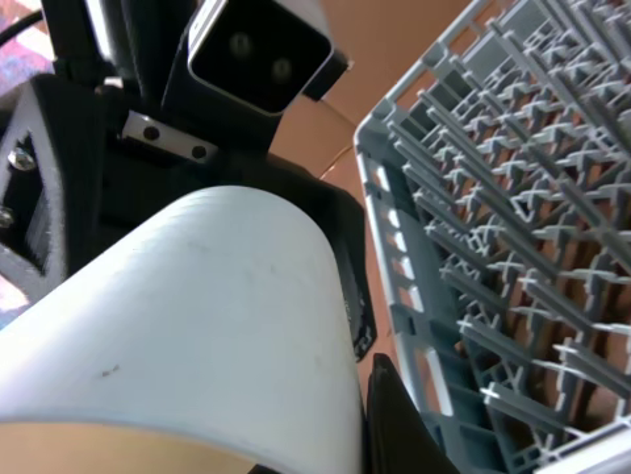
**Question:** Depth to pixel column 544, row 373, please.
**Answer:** 0.312 m from the camera.

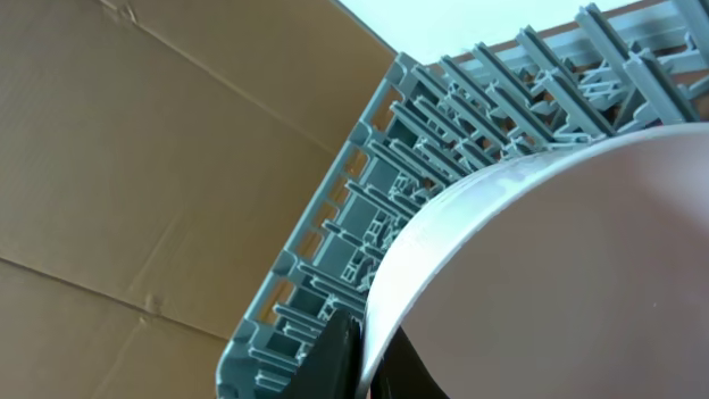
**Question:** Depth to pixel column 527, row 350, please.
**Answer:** 0.120 m from the camera.

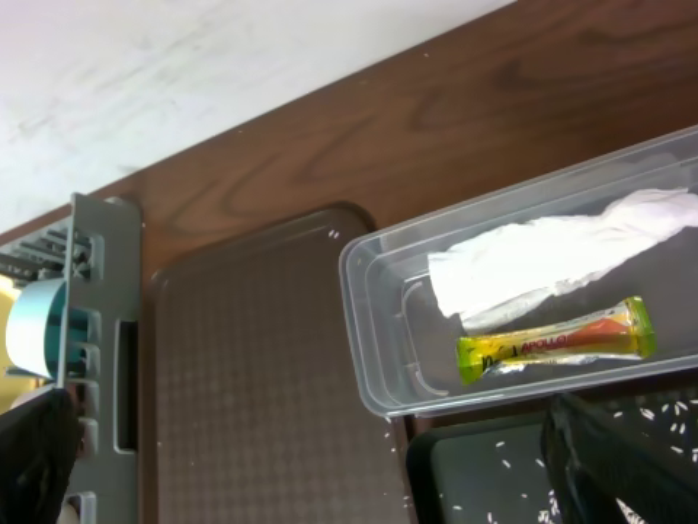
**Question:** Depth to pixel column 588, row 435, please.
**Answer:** 0.086 m from the camera.

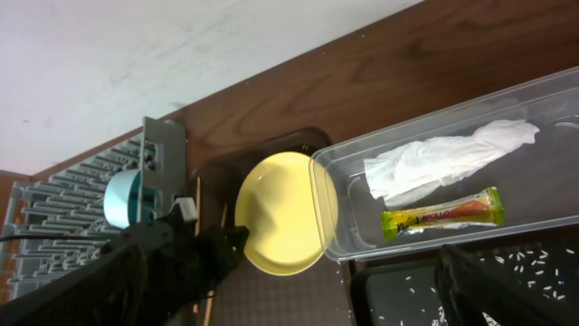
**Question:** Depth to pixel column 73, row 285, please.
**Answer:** 0.066 m from the camera.

